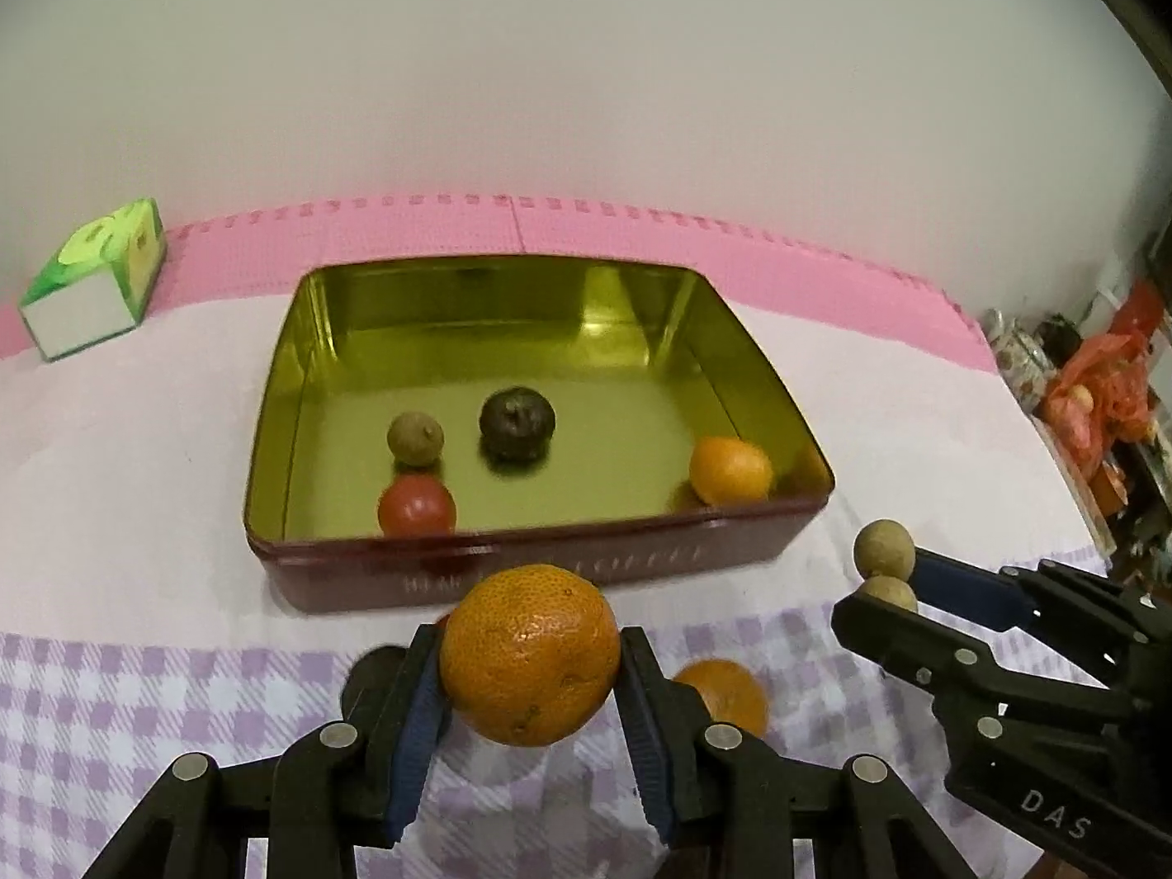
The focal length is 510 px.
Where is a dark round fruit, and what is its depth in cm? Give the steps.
Position in the image: (517, 422)
Edges: (479, 427), (555, 427)
Size in the image = 555 - 479 = 76 px
Actual size ≈ 3.4 cm
Depth = focal length × actual size / size in the image = 510 × 3.4 / 76 = 22.8 cm
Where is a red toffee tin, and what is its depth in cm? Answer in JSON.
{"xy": [691, 560], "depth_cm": 20.3}
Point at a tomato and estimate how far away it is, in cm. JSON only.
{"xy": [416, 507], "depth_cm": 18.8}
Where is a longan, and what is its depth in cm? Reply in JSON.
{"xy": [416, 437], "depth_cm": 21.5}
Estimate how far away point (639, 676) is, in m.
0.10
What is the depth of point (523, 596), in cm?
10.3
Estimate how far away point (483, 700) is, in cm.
9.8
